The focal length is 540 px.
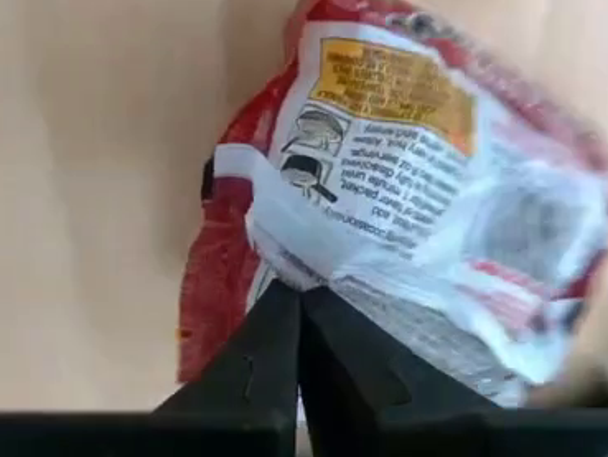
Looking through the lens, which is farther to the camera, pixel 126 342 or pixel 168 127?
pixel 126 342

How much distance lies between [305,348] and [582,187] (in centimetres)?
8.3

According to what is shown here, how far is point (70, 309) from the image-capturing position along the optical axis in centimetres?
14.0

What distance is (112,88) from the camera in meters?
0.117

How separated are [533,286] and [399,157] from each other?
4.9cm

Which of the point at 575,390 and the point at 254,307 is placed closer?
the point at 254,307

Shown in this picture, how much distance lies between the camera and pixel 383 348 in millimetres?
75

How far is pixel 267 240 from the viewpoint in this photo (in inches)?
3.99

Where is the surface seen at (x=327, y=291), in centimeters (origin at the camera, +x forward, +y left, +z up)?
(9.9, -0.4, -1.1)

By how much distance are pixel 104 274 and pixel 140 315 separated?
0.017 metres

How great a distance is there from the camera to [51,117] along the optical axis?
0.379 feet

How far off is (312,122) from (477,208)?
0.138ft

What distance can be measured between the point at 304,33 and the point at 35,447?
0.316 ft

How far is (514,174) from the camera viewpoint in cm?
12.4

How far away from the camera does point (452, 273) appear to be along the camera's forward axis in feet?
0.395

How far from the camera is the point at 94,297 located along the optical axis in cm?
14.1

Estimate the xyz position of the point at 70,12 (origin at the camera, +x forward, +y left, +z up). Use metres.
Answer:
(0.107, 0.050, 0.046)

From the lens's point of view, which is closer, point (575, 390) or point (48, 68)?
point (48, 68)

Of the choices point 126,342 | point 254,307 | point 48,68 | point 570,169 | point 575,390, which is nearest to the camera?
point 254,307

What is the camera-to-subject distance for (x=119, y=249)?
5.38 inches

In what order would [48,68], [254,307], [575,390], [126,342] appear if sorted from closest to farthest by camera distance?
[254,307] < [48,68] < [126,342] < [575,390]

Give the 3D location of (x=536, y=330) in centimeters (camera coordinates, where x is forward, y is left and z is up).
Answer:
(13.4, -5.5, -2.4)

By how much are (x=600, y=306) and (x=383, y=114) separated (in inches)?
5.89
